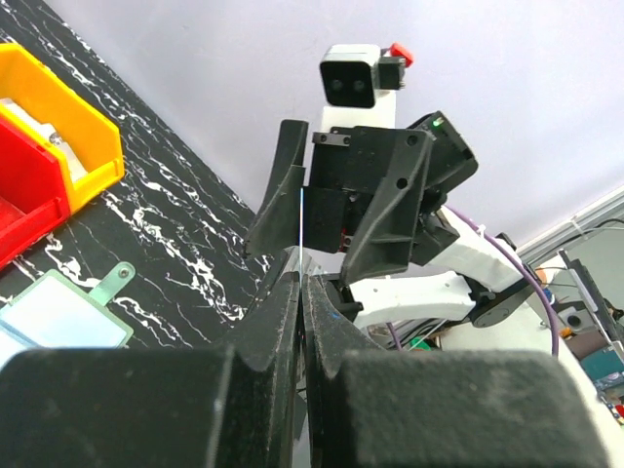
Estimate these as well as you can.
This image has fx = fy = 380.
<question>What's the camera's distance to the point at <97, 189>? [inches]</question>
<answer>18.0</answer>
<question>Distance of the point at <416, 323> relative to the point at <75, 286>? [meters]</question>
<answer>0.565</answer>
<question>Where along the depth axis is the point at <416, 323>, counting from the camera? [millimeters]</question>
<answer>717</answer>
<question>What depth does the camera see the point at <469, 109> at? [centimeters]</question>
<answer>65.7</answer>
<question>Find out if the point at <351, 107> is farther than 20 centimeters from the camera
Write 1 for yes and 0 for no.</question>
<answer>1</answer>
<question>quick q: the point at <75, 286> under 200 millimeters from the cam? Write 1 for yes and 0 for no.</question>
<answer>0</answer>
